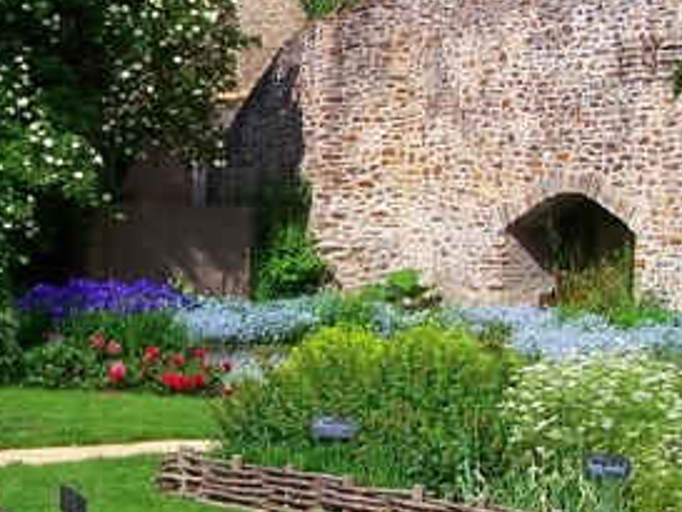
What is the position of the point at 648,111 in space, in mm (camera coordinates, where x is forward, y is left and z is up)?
(20777, -3509, 1663)

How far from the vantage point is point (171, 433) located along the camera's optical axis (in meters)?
13.4

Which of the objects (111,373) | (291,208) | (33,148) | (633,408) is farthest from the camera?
(291,208)

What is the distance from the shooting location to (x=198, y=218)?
24.3 m

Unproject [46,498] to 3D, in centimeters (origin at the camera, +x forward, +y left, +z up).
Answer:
(1018, 168, -138)

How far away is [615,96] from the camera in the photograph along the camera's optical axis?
21.1 metres

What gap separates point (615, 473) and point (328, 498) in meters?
1.62

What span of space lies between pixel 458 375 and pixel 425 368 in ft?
0.80

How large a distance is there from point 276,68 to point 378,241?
2.99 m

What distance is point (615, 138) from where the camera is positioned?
2114cm

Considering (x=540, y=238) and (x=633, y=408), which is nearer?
(x=633, y=408)

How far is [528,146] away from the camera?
22.1 m

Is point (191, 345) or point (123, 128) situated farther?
point (123, 128)

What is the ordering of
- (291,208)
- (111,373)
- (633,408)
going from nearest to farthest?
(633,408)
(111,373)
(291,208)

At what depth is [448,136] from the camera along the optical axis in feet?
75.4

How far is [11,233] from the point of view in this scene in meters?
20.1

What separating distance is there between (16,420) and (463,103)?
10295 mm

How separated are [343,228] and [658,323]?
19.6ft

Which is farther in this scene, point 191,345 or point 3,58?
point 3,58

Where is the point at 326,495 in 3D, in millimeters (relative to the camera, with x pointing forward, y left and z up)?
(9804, 84, -1303)

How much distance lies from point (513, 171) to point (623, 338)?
4.40m

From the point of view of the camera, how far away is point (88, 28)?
853 inches

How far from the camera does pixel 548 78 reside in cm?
2179
